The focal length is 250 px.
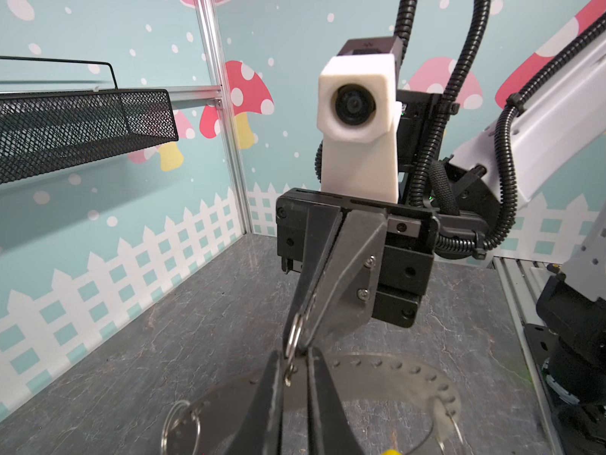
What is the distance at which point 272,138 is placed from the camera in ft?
2.462

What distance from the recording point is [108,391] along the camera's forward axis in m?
0.409

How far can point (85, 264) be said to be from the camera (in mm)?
496

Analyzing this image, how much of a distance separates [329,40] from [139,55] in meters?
0.432

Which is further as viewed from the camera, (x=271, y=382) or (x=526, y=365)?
(x=526, y=365)

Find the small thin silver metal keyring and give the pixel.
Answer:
(295,334)

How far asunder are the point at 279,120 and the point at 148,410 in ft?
2.168

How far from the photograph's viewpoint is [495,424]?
330mm

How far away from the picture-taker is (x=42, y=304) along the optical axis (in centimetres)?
44.4

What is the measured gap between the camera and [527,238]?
1.933ft

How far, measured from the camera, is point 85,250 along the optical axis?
0.493 metres

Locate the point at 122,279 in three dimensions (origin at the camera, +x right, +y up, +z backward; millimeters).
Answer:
(-409, -108, -562)

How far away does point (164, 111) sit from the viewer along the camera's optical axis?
0.443 metres

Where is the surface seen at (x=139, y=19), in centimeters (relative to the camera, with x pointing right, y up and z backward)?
(-35.9, 42.5, -53.0)

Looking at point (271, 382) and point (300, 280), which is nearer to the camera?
point (271, 382)

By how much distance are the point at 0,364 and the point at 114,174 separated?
351mm

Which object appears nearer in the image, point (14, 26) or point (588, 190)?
point (14, 26)

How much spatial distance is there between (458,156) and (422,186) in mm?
56
